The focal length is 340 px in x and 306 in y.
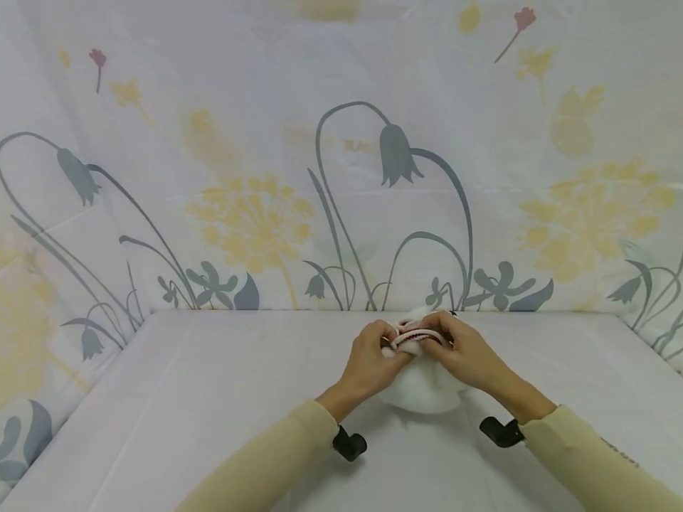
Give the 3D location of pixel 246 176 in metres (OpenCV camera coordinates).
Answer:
(-0.172, -0.161, 0.611)

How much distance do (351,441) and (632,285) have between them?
63.7 cm

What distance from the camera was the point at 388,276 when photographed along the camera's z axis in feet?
2.377

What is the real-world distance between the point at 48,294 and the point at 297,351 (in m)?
0.443

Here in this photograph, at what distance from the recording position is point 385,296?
0.758m

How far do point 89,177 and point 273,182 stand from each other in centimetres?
33.8

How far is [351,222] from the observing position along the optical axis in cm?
65.1

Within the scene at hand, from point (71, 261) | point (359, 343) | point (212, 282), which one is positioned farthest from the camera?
point (212, 282)

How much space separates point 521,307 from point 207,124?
0.740 meters

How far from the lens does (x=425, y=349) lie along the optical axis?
0.509m

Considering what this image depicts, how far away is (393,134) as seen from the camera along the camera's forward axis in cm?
55.5

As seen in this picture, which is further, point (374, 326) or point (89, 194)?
point (89, 194)

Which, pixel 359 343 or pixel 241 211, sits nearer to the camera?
pixel 359 343

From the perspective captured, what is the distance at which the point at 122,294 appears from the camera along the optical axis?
0.704 m

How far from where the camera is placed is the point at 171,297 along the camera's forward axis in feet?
2.600

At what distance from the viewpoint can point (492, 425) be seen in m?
0.470

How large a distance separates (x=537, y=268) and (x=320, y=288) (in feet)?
1.391

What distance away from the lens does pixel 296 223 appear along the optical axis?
0.659 metres

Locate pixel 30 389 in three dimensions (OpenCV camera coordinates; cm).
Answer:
(-46.1, 22.1, 47.1)

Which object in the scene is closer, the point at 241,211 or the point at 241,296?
the point at 241,211

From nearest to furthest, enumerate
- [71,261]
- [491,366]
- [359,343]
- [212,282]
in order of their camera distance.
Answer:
[491,366], [359,343], [71,261], [212,282]

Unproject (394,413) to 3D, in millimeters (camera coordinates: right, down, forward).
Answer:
(83, 275, 551)

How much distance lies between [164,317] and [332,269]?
439mm
